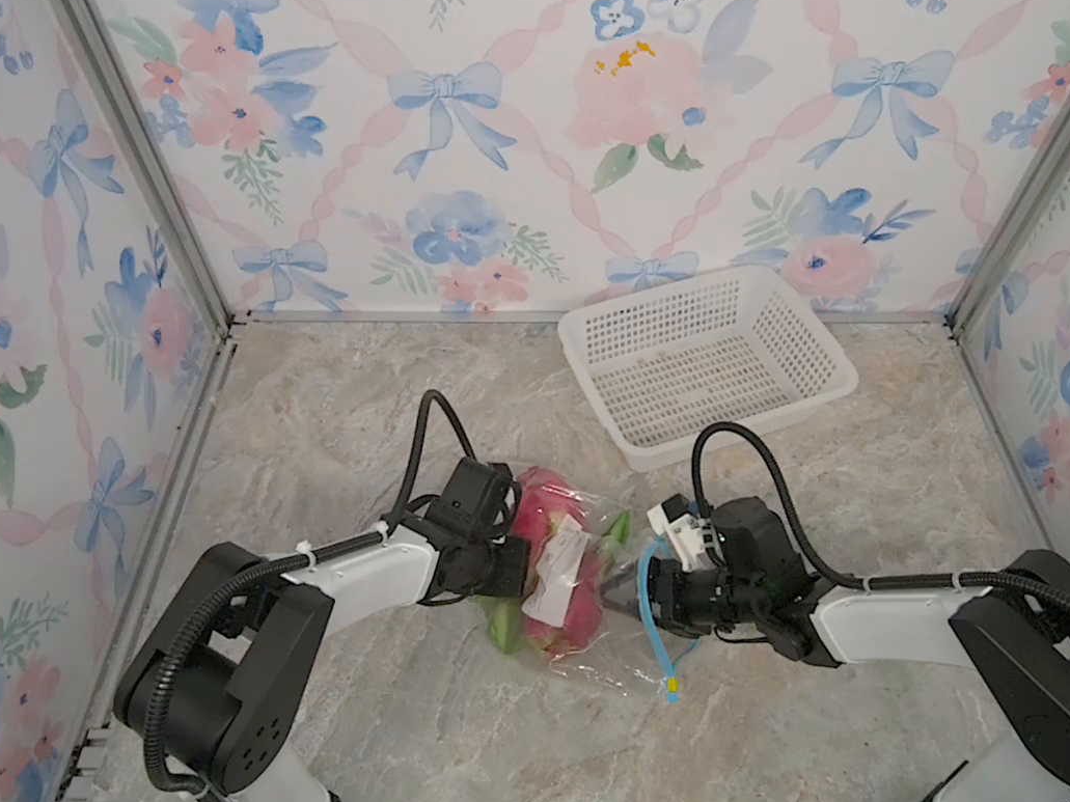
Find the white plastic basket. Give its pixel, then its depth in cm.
(691, 369), 115.6 cm
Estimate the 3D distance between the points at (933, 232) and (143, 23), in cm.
108.0
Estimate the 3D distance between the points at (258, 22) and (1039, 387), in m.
1.123
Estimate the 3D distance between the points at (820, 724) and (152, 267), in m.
1.028
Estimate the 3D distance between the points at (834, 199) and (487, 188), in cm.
49.6
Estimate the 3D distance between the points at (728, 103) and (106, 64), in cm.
75.2
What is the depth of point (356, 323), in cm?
121.5
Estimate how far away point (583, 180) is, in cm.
107.9
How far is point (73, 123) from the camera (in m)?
0.896
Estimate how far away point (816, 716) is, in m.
0.851
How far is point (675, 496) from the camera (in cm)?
87.2
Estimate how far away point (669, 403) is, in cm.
111.2
